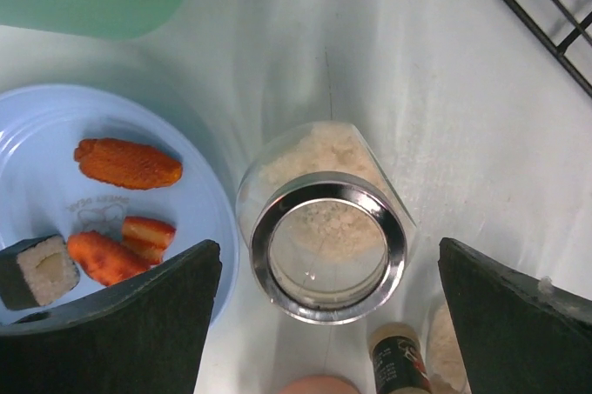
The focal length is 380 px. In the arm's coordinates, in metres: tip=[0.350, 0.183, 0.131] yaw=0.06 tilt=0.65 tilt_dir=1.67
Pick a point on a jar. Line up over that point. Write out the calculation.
Jar: at (326, 223)
Going straight down, the gripper lands at: (330, 235)
Error right in the image ≈ -0.003 m
Error up in the image ≈ 0.005 m
Image right, in the arm's axes = (cos(yaw), sin(yaw)) = (cos(0.06), sin(0.06)) = (0.998, 0.060)
Image up, in the arm's axes = (-sin(yaw), cos(yaw)) = (-0.060, 0.998)
Move = error right × image right + error up × image up = -0.003 × (0.998, 0.060) + 0.005 × (-0.060, 0.998) = (-0.003, 0.005) m
Target = tip + move = (0.350, 0.183) + (-0.003, 0.005) = (0.347, 0.188) m
Length of the move = √((-0.003)² + 0.005²) = 0.006 m
Lined up before moving (within 0.02 m)? 0.006 < 0.02, so yes
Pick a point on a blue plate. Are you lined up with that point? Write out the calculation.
Blue plate: at (28, 197)
Going straight down, the gripper lands at: (330, 235)
Error right in the image ≈ -0.216 m
Error up in the image ≈ -0.004 m
Image right, in the arm's axes = (cos(yaw), sin(yaw)) = (cos(0.06), sin(0.06)) = (0.998, 0.060)
Image up, in the arm's axes = (-sin(yaw), cos(yaw)) = (-0.060, 0.998)
Move = error right × image right + error up × image up = -0.216 × (0.998, 0.060) + (-0.004) × (-0.060, 0.998) = (-0.215, -0.017) m
Target = tip + move = (0.350, 0.183) + (-0.215, -0.017) = (0.135, 0.166) m
Length of the move = √((-0.215)² + (-0.017)²) = 0.216 m
Lined up (within 0.02 m)? 0.216 ≥ 0.02, so no
